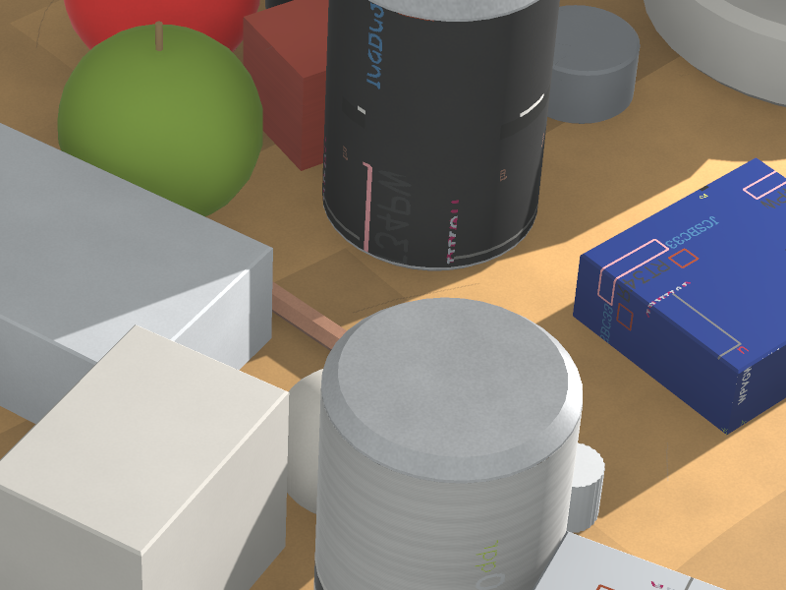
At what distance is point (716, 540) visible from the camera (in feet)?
2.531

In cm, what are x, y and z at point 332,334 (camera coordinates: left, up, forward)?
(1.9, -1.3, 82.1)

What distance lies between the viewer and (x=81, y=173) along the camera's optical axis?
32.46 inches

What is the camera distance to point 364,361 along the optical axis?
645mm

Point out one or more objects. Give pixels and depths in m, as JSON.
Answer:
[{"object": "box", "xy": [701, 295], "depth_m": 0.812}]

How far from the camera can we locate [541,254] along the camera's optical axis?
86.7 cm

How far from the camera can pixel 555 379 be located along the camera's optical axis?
2.111 ft

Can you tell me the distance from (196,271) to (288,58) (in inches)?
4.49

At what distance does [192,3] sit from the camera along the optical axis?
0.887 meters

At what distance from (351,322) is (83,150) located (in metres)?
0.104

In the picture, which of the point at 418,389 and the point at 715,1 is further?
the point at 715,1

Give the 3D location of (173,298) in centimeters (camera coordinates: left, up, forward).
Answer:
(6.7, -0.1, 78.2)

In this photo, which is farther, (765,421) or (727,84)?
(727,84)

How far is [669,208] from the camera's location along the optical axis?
2.767 ft

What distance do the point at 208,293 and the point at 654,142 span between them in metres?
0.206

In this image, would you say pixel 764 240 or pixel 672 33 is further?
pixel 672 33

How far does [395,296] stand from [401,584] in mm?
211

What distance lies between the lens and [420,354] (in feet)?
2.126
